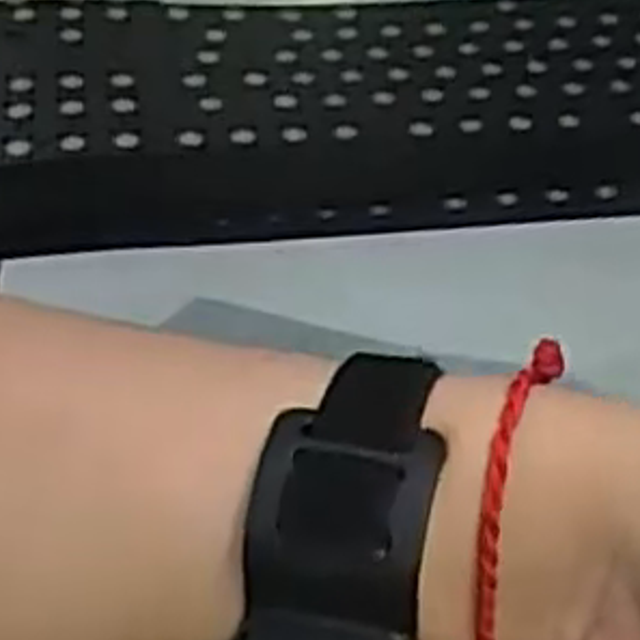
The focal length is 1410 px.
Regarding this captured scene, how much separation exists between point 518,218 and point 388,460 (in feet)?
0.81

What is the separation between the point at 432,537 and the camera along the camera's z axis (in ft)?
0.91

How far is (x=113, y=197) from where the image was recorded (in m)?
0.49

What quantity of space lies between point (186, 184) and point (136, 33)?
101 millimetres

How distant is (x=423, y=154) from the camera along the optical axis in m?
0.53

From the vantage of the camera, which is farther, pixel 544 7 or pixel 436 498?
pixel 544 7

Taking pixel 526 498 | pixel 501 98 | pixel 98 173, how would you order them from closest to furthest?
pixel 526 498 < pixel 98 173 < pixel 501 98

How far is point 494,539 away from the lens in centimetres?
27.3

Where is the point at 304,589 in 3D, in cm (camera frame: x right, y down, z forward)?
(-0.3, 5.3, 28.1)

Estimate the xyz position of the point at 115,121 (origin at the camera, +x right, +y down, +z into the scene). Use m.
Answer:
(-0.075, -0.073, 0.516)

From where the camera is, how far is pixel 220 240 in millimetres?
491

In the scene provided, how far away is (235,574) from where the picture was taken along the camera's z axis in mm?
290

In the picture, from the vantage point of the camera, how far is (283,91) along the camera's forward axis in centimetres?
53.6

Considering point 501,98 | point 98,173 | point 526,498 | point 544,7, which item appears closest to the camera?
point 526,498

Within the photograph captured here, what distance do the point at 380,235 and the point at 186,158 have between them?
7.6cm

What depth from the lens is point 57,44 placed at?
544 mm

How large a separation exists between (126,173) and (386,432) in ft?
0.78

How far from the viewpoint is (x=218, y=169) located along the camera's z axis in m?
0.51

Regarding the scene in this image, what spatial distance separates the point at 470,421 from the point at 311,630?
52 mm

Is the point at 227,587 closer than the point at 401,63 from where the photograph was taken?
Yes

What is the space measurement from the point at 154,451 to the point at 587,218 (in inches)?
10.35

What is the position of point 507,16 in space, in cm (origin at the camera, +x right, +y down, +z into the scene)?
(8.3, -13.4, 61.3)

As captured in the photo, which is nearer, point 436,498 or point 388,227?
point 436,498
